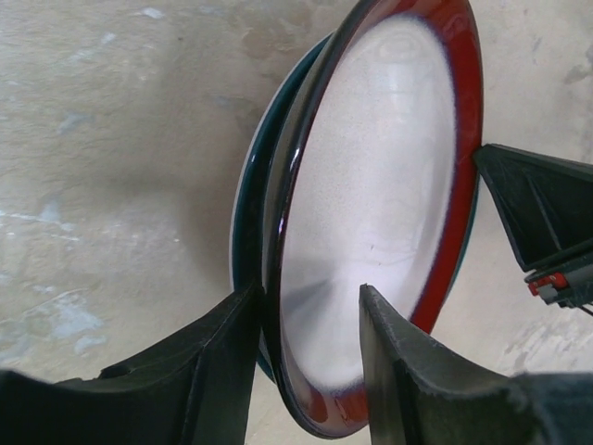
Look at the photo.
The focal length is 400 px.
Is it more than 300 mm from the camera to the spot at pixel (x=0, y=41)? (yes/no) No
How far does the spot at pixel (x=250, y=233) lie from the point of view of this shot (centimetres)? The depth is 14.7 cm.
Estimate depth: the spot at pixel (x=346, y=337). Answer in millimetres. That's 220 mm.
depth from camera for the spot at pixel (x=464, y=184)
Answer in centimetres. About 25.4 cm from the camera.
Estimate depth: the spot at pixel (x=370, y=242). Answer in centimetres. I'd say 21.9 cm.
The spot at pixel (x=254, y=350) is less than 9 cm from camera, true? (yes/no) No
